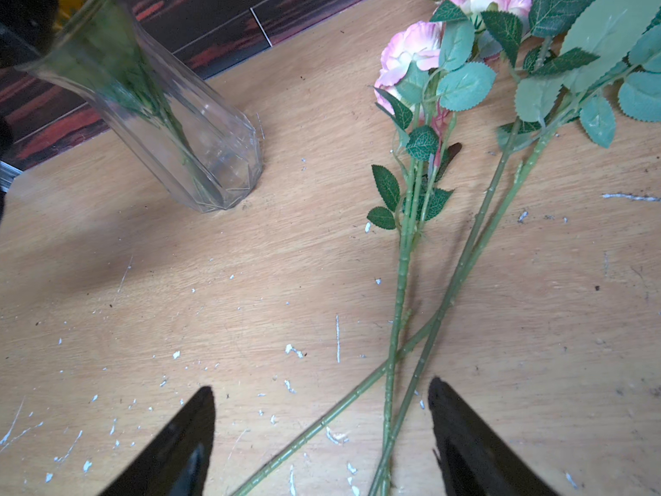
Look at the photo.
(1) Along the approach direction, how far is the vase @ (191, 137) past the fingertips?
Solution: 211 mm ahead.
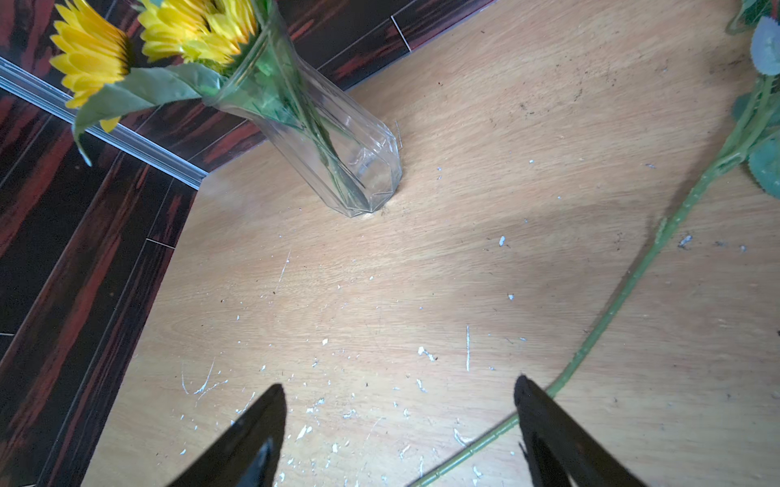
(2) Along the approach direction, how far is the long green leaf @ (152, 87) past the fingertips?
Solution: 146 mm ahead.
